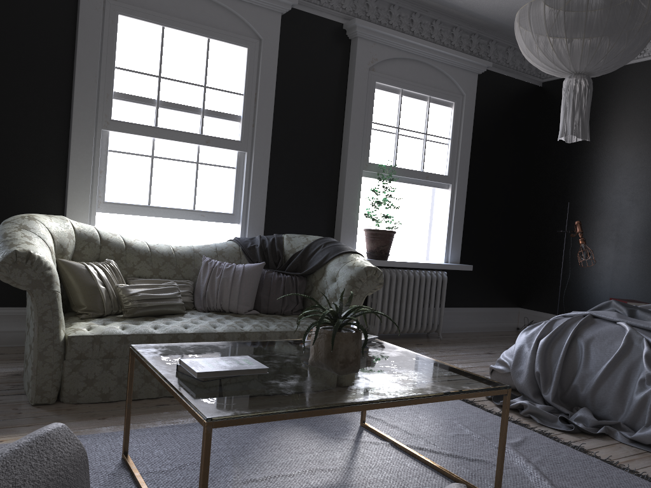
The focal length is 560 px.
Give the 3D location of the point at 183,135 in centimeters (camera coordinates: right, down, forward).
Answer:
(-132, -112, 525)

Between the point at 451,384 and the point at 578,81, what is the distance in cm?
198

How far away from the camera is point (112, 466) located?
2.65 metres

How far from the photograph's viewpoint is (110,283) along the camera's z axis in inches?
163

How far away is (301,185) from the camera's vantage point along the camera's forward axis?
19.9 feet

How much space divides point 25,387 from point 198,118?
9.40ft

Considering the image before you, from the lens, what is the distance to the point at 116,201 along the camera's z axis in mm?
5066

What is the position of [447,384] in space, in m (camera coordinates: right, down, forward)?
(0.54, 0.57, 2.49)

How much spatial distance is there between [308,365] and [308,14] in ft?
14.8

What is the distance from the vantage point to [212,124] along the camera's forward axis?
5.41 m

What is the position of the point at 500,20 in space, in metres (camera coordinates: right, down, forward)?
(2.12, -2.85, 6.82)

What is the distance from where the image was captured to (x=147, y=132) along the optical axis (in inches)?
200

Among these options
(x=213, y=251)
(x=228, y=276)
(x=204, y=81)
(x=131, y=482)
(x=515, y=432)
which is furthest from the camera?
(x=204, y=81)

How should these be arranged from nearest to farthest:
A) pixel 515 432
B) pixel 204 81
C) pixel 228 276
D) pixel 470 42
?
1. pixel 515 432
2. pixel 228 276
3. pixel 204 81
4. pixel 470 42

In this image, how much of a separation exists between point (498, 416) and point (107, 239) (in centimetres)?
322

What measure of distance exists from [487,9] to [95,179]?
4764 millimetres

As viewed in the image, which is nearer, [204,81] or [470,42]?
[204,81]

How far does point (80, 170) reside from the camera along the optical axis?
4790 millimetres

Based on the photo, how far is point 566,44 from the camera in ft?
10.3

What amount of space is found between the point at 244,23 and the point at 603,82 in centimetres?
461

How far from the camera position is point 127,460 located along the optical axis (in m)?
2.67

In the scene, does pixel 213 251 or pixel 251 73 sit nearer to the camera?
pixel 213 251
